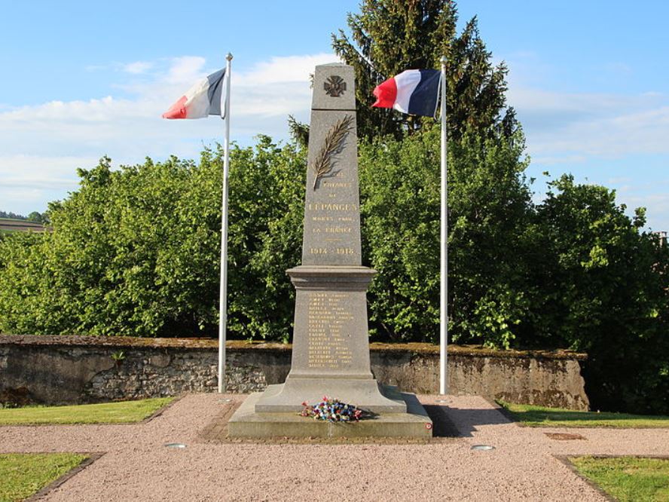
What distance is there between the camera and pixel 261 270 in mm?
17983

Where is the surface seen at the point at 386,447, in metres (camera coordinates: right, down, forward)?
(0.68, 2.58, 10.17)

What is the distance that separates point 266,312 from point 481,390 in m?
5.24

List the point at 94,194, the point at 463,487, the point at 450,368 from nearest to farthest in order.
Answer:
the point at 463,487
the point at 450,368
the point at 94,194

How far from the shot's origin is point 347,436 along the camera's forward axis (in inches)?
417

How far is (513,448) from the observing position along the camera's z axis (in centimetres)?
1028

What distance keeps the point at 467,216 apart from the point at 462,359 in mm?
3313

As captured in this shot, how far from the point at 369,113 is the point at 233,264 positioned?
9.73m

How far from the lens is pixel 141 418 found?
12282mm

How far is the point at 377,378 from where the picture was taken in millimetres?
16400

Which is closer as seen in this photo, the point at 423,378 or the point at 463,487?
the point at 463,487

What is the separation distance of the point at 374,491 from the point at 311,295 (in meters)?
3.63

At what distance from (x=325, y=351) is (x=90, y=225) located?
11.0 meters

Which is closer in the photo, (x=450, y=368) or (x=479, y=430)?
(x=479, y=430)

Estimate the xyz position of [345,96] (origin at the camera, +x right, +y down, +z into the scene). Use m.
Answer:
(0.17, -2.32, 11.66)

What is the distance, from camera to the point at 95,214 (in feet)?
68.3

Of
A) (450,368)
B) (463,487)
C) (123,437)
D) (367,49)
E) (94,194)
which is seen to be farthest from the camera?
(367,49)

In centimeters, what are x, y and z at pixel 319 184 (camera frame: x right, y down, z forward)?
(-22, -99, 1150)

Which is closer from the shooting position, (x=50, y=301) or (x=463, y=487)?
(x=463, y=487)

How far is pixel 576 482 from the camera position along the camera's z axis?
28.6ft

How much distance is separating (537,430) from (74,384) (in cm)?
963

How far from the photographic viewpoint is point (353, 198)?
11.5m

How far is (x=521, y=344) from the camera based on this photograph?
18684mm
